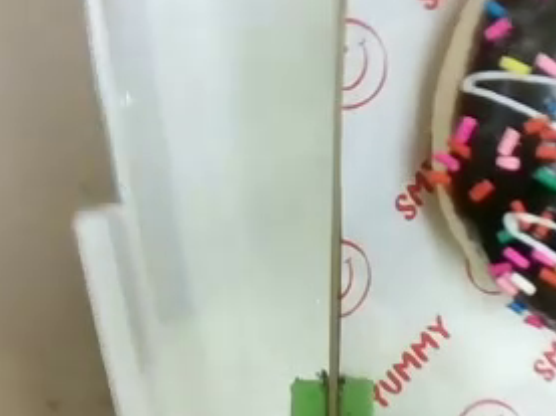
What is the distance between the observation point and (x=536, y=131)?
4.52 inches

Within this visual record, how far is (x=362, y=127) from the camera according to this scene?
14.2cm

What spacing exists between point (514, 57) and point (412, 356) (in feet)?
0.219

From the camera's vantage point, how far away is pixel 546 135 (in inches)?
4.51

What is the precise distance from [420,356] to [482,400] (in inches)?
0.74

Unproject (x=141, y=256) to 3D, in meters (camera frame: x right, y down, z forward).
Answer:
(-0.044, 0.015, 0.229)

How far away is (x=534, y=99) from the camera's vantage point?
114 mm

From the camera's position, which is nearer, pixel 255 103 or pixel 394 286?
pixel 394 286

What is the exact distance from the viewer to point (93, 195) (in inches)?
9.34

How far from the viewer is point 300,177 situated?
0.248m

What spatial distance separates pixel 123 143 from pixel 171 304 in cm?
6.1

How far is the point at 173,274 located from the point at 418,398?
115mm

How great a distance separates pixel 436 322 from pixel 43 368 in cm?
15.5

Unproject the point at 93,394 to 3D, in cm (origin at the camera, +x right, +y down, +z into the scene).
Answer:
(-6.7, 6.8, 25.1)

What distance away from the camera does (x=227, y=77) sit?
236mm

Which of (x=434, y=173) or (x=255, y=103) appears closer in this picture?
(x=434, y=173)

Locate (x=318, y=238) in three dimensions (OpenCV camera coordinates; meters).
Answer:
(0.014, 0.011, 0.254)

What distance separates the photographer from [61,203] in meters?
0.235

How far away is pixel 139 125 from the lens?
8.98 inches

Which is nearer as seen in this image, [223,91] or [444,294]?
[444,294]

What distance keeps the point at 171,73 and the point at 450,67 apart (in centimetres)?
12.6
